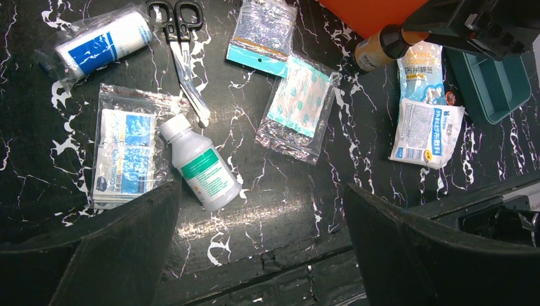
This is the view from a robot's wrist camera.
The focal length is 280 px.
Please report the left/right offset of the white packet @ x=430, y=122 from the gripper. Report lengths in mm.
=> Right: 247 millimeters.
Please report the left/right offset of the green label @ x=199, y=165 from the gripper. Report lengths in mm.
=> Left: 61 millimeters.
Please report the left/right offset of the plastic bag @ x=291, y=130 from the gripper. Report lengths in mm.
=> Right: 36 millimeters.
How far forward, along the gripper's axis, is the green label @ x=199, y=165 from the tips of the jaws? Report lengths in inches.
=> 3.2 inches.
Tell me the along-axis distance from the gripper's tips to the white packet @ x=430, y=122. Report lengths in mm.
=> 215 millimeters.
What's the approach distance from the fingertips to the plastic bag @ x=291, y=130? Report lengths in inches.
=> 6.6 inches.
